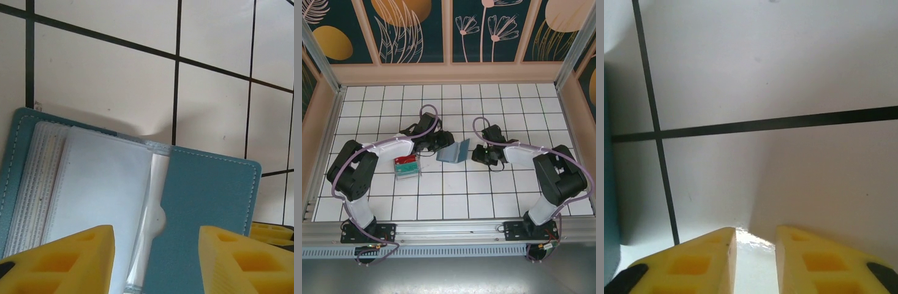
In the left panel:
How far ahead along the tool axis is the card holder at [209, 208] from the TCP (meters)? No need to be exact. about 0.05m
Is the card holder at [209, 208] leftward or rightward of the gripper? right
